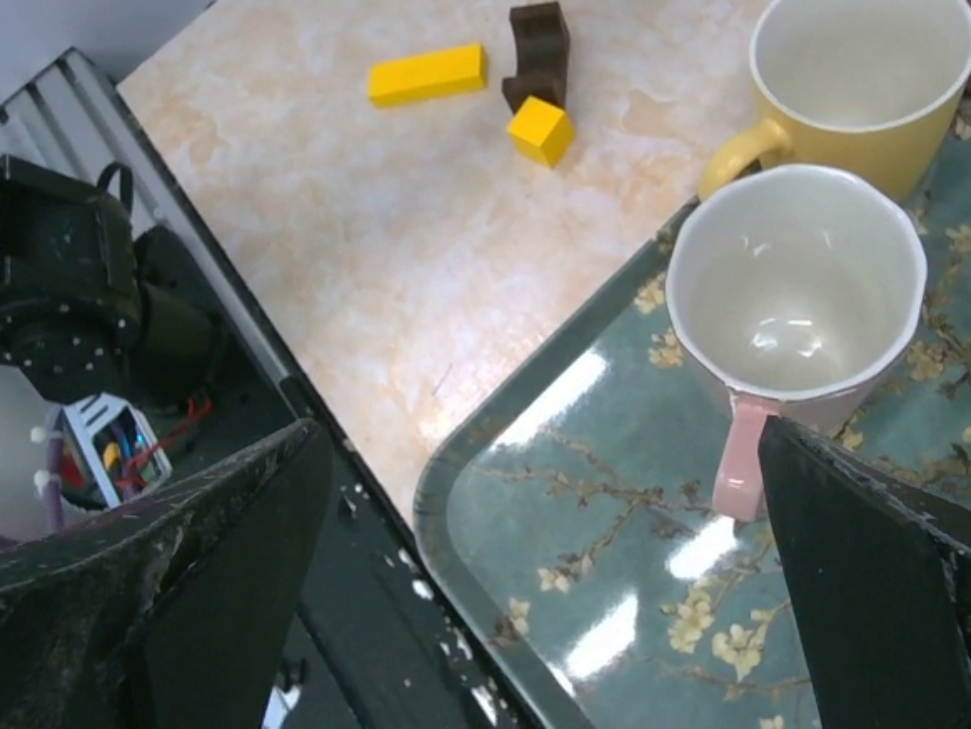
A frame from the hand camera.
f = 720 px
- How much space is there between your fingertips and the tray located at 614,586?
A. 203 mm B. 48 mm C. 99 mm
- A
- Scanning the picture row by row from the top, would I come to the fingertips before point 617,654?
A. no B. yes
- B
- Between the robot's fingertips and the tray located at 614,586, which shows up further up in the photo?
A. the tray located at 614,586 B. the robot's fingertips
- B
